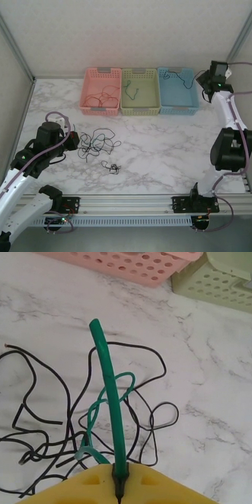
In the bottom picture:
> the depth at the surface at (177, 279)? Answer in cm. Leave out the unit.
40
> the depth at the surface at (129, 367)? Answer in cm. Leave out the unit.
35
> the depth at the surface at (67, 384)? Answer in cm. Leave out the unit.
31
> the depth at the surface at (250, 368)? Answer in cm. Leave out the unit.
44
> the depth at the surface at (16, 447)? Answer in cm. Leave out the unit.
27
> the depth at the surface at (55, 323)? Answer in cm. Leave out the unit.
32
